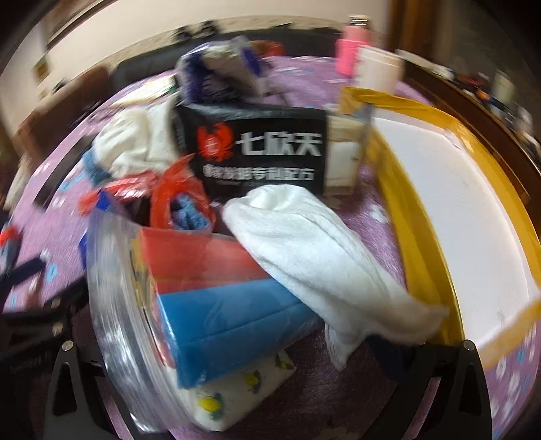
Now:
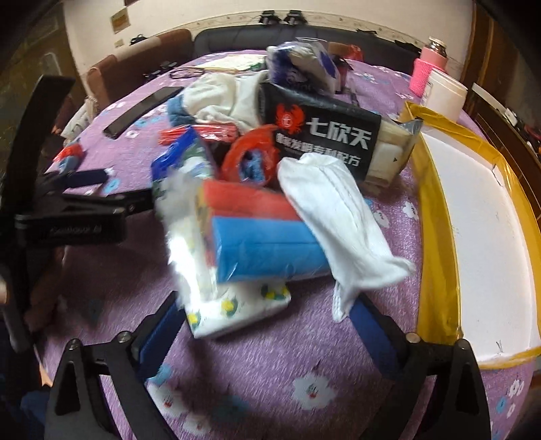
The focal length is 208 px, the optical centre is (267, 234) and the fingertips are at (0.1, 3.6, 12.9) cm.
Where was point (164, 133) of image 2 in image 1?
[82, 202]
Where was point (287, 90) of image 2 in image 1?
[206, 108]
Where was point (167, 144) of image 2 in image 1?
[89, 214]
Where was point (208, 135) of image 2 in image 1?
[126, 193]
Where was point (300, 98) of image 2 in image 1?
[223, 114]
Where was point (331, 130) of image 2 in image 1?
[269, 143]
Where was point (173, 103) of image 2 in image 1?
[87, 158]
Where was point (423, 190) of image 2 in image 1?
[385, 181]
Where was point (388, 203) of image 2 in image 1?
[352, 212]
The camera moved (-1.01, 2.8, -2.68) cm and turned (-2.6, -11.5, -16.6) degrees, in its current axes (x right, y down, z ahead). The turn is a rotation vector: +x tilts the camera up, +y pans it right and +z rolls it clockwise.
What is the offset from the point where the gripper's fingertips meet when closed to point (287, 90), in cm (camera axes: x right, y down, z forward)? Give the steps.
Match in image 1: (206, 108)
Lens distortion: too large to triangulate
Depth by eye ≈ 12.5 cm
Right of the camera ≈ 1.5 cm
Down from the camera ≈ -10.4 cm
Offset = (right, down, depth) − fingertips = (1.5, -10.4, 12.5) − (0.1, 3.6, 12.9) = (1.4, -14.0, -0.4) cm
If I closed now, would that point be between the fingertips? no
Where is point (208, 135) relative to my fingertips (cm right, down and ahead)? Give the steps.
Match in image 1: (126, 193)
Lens distortion: large, but it mostly cancels out here
Without the rotation = (126, 193) rotated by (2.6, 11.5, 16.6) degrees = (195, 158)
Parallax in y = 158 − 135 = 23 px
Pixels from centre = 158 − 234 = -76 px
Depth = (focal length × move down − pixels from centre × move ahead) / parallax = (208 × 2.8 − (-76) × (-2.68)) / 23 = (582.4 − 203.68) / 23 = 378.72 / 23 = 16.5 cm
Right of the camera ≈ -5.2 cm
Down from the camera ≈ -8.8 cm
Offset = (right, down, depth) − fingertips = (-5.2, -8.8, 16.5) − (0.1, 3.6, 12.9) = (-5.3, -12.4, 3.6) cm
If I closed now, would that point be between the fingertips? no
